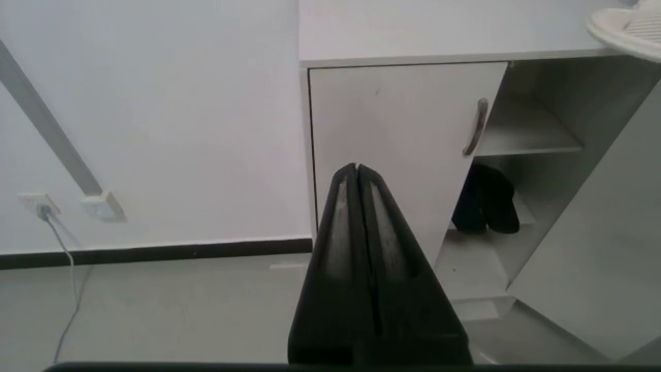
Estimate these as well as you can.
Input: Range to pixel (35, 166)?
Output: The camera is 798 mm from pixel (35, 166).
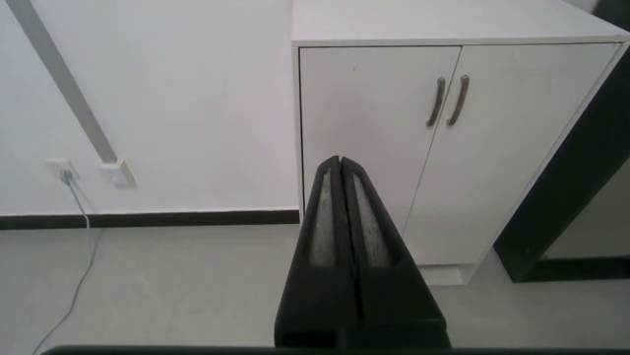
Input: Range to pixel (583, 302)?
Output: The camera is 986 mm from pixel (583, 302).
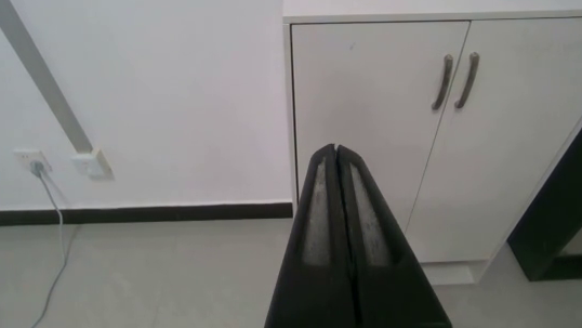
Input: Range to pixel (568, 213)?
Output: The camera is 788 mm from pixel (568, 213).
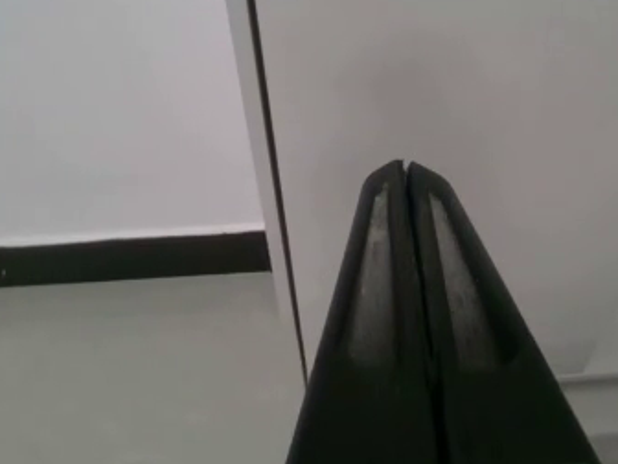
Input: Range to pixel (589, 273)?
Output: The camera is 394 mm from pixel (589, 273).
